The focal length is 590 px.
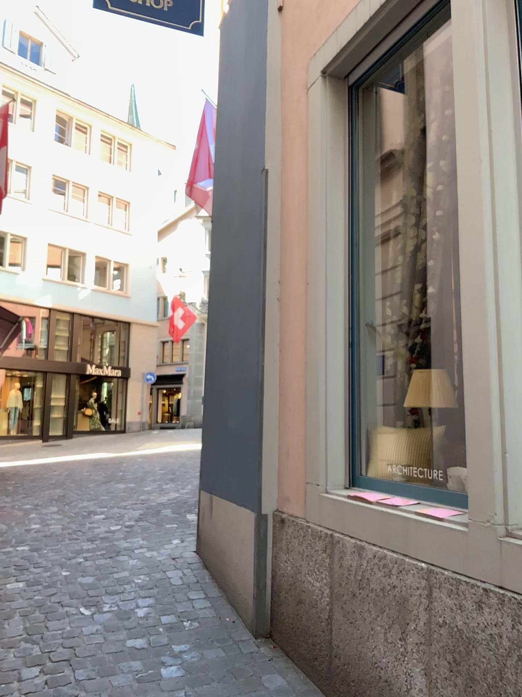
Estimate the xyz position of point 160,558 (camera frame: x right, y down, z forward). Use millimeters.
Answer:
(-676, 1406, 3910)

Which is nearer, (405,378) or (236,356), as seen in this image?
(405,378)

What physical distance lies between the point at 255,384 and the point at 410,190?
1.30 m

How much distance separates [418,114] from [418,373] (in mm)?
1386

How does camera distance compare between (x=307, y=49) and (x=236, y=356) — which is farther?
(x=236, y=356)

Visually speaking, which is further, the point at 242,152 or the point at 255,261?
the point at 242,152

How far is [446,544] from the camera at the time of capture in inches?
73.6

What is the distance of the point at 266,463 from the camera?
3.05 metres

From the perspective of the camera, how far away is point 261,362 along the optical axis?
125 inches

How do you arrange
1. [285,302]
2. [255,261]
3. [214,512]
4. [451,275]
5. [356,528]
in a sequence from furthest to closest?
[214,512], [255,261], [285,302], [451,275], [356,528]

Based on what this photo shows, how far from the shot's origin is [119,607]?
318cm

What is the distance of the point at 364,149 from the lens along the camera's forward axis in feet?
9.55

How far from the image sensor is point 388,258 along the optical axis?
298cm

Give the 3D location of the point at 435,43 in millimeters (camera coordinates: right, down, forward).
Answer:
(780, -1364, 2650)

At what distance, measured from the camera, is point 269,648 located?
2814mm

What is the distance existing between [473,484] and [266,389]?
1461 millimetres

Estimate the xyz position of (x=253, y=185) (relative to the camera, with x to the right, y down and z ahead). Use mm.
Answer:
(-55, -952, 3473)

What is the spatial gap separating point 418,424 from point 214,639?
1447 millimetres

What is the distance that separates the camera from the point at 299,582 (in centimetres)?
271

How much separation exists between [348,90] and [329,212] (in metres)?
0.63

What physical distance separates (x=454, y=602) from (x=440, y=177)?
6.19ft

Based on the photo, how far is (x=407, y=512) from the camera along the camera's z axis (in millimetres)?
2102

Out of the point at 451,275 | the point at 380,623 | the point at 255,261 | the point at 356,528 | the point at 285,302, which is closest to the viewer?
the point at 380,623
